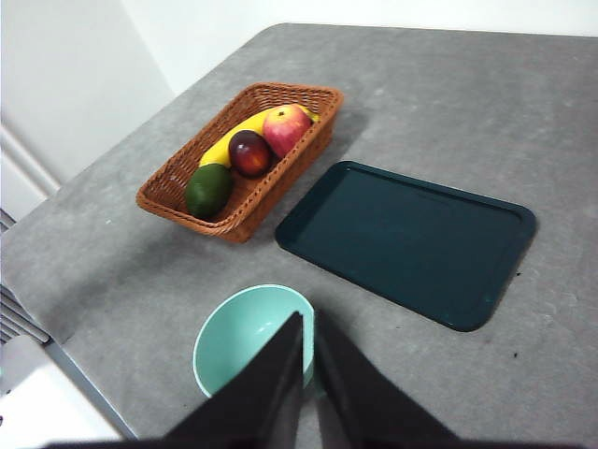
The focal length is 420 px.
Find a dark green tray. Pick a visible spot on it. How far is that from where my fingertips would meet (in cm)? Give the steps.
Where the fingertips would meet: pixel (309, 324), depth ≈ 12.3 cm
Dark green tray: pixel (434, 248), depth ≈ 46.2 cm
Ahead = object depth − fingertip depth = 46.2 − 12.3 = 33.9 cm
Right of the fingertips ≈ 14.0 cm
Down from the fingertips ≈ -0.2 cm
Total distance = √(ahead² + right² + down²) = √(33.9² + 14.0² + (-0.2)²) = 36.7 cm
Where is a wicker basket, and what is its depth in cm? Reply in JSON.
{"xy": [161, 195], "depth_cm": 60.8}
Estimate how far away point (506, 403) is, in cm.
34.7
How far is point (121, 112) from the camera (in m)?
1.434
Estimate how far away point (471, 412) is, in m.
0.349
